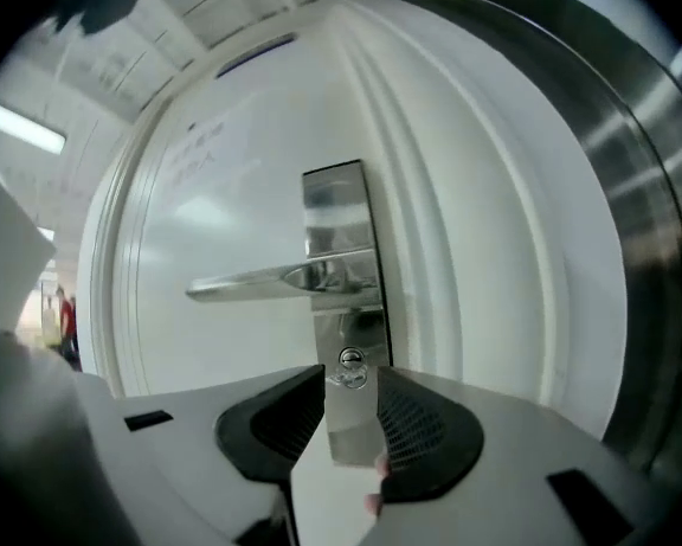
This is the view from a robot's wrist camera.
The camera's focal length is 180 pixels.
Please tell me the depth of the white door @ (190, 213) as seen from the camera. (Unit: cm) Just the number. 23.1
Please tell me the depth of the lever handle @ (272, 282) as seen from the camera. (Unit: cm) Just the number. 10.4
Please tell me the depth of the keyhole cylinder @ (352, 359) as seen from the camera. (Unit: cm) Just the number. 14.5
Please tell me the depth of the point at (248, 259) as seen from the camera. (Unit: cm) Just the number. 19.2
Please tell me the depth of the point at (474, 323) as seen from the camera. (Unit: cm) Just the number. 10.1
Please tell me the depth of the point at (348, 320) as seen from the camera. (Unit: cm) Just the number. 15.0
